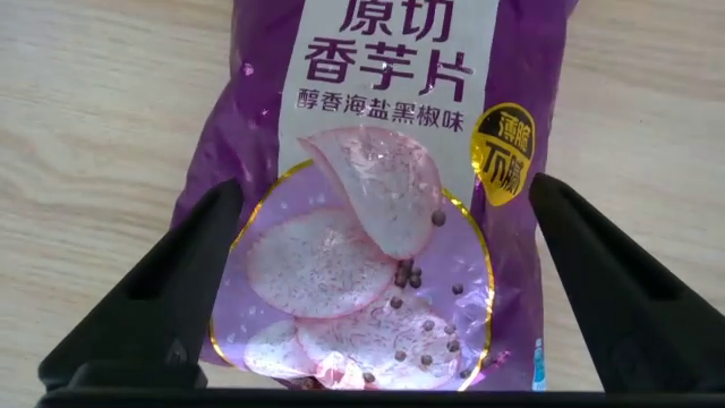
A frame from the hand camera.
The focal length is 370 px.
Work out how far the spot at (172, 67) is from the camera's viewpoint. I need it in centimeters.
20.4 cm
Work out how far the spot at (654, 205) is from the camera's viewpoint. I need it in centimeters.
18.9 cm
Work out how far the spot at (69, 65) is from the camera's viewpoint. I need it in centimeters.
20.1 cm
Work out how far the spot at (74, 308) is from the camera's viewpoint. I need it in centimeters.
18.6 cm
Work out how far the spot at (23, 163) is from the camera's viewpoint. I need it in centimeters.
19.4 cm
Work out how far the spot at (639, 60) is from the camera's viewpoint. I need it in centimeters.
19.3 cm
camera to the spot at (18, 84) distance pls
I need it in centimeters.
19.9 cm
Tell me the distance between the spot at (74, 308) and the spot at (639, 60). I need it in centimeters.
31.7 cm
